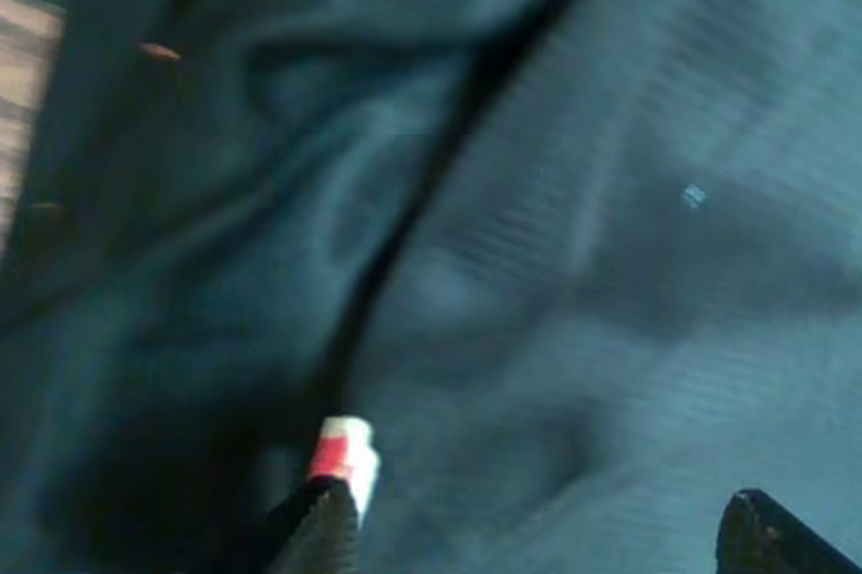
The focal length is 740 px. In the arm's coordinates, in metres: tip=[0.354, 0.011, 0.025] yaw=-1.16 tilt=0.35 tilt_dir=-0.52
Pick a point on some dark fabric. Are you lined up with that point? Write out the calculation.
Dark fabric: at (635, 181)
Where the gripper would land: (486, 412)
Gap right in the image ~ 0.025 m
Gap up in the image ~ 0.038 m
Image right, in the arm's axes = (cos(yaw), sin(yaw)) = (cos(-1.16), sin(-1.16)) = (0.399, -0.917)
Image up, in the arm's axes = (-sin(yaw), cos(yaw)) = (0.917, 0.399)
Move = gap right * image right + gap up * image up = 0.025 * (0.399, -0.917) + 0.038 * (0.917, 0.399) = (0.045, -0.008) m
Target = tip + move = (0.354, 0.011) + (0.045, -0.008) = (0.399, 0.003) m
Distance to move = sqrt(0.045**2 + (-0.008)**2) = 0.046 m
Lined up (within 0.02 m)? 0.046 >= 0.02, so no
